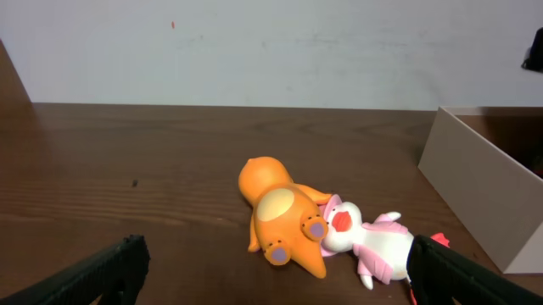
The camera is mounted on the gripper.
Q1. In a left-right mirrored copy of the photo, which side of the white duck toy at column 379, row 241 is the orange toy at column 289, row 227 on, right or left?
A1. right

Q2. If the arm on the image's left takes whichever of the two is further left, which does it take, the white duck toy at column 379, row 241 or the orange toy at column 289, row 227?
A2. the orange toy

